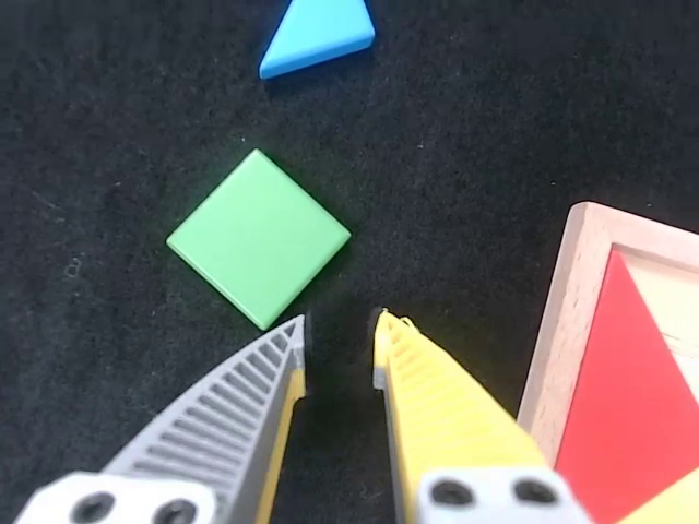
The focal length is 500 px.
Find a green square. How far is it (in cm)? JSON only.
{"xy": [258, 239], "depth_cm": 13.0}
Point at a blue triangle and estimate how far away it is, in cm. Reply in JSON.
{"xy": [319, 32], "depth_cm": 13.8}
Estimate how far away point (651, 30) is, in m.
0.159
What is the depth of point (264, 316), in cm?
12.9
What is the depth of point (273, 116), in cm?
14.2
